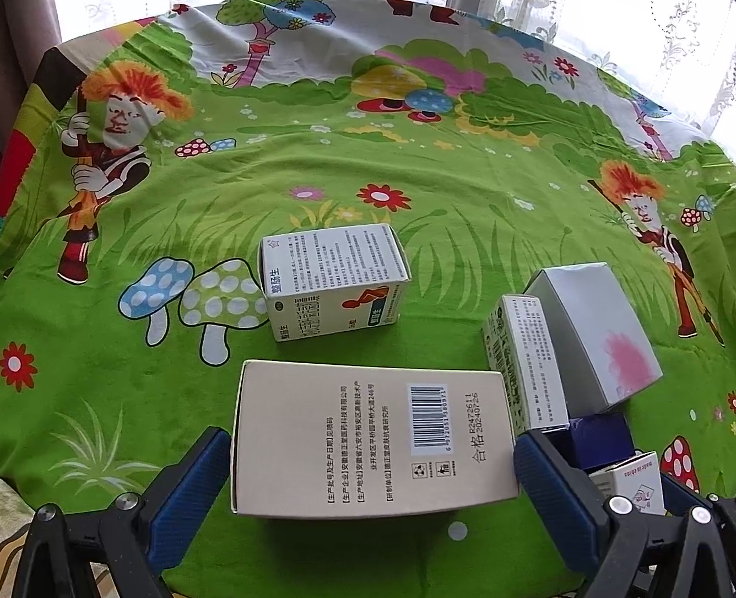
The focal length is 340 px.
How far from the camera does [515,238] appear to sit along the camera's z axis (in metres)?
0.242

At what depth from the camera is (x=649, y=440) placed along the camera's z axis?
0.156 m

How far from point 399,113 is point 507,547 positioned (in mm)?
405

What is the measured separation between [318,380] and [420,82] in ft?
1.292

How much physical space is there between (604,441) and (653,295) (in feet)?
0.631

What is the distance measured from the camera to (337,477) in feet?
0.304

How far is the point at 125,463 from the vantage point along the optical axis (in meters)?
0.124

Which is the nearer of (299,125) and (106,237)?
(106,237)

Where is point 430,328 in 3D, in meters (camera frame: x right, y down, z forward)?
(0.036, 0.017, 0.191)

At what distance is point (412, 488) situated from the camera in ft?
0.306

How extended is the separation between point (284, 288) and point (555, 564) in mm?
196

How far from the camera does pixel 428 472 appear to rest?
0.097 m

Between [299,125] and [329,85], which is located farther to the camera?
[329,85]

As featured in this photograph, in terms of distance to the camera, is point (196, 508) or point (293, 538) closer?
point (196, 508)

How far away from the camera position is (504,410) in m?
0.113

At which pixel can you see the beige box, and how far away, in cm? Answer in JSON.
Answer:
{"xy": [323, 435], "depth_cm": 10.0}

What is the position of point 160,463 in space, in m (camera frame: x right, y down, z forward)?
(-0.102, 0.077, 0.128)

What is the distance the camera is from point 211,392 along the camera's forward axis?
6.08 inches
